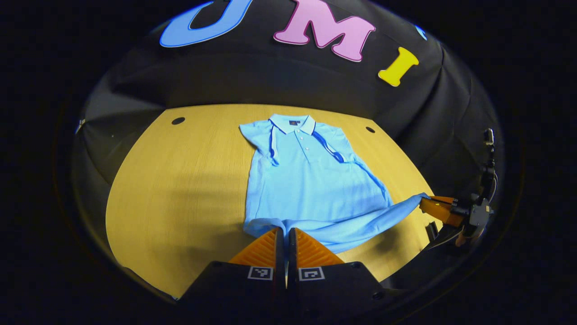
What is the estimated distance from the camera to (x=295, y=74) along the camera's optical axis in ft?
1.43

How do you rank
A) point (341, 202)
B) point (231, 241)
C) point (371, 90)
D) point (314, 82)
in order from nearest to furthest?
point (231, 241) < point (341, 202) < point (314, 82) < point (371, 90)

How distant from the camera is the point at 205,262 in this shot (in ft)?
0.51

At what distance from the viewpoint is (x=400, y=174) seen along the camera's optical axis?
430 millimetres

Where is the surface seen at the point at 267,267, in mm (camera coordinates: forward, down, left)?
(66, 69, 15)

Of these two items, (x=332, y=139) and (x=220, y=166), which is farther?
(x=332, y=139)

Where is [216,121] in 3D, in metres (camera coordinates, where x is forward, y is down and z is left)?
(0.435, -0.172, 0.259)

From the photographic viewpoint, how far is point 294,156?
382 millimetres

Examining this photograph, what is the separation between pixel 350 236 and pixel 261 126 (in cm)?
42.0

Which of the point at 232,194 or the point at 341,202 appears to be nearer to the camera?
the point at 232,194

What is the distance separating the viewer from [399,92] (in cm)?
54.2

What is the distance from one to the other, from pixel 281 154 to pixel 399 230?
1.299ft

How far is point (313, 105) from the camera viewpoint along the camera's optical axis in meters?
0.61

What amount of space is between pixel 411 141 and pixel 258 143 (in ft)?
3.05

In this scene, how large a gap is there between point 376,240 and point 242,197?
1.006 feet

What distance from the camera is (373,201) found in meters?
0.32

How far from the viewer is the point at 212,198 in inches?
9.81

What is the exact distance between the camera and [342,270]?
0.197 ft

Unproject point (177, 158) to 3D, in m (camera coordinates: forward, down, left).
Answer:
(0.292, -0.021, 0.296)

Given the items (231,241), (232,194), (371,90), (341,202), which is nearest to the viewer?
(231,241)

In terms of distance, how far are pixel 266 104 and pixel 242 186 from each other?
0.45 metres

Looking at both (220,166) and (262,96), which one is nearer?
(220,166)

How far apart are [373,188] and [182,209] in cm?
45.8
